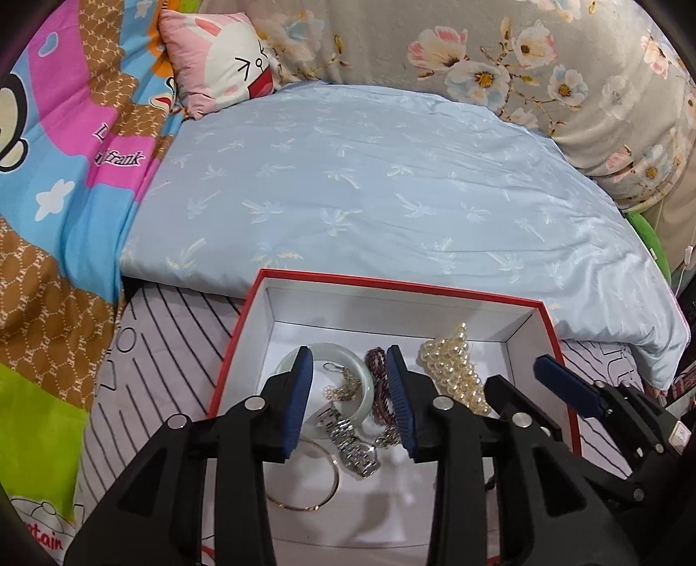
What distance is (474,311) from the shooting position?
7.63 inches

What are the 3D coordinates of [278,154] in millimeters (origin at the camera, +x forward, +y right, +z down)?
(346, -100, -185)

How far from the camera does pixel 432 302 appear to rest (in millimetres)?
189

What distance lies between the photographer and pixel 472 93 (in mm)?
658

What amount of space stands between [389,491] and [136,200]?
0.40m

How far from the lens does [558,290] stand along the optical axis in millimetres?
231

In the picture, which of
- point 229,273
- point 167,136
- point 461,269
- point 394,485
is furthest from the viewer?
point 167,136

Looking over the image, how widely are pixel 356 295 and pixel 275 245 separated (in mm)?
92

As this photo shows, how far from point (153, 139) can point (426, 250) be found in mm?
428

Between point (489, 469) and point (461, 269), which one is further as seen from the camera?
point (461, 269)

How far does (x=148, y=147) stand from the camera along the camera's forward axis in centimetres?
28.0

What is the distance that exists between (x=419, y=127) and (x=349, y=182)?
353 millimetres

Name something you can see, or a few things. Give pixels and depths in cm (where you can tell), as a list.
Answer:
- thin gold bangle (305, 501)
- cartoon blanket (65, 196)
- red-rimmed white box (400, 285): 18.3 cm
- light blue quilt (370, 187): 30.8 cm
- pink rabbit pillow (222, 57)
- floral cover (544, 57)

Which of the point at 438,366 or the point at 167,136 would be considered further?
the point at 167,136

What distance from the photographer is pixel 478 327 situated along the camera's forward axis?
0.21m

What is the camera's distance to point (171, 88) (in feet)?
1.20

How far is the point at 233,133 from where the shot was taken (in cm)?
40.4

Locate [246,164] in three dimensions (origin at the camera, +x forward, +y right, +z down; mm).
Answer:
(321, -138, -161)
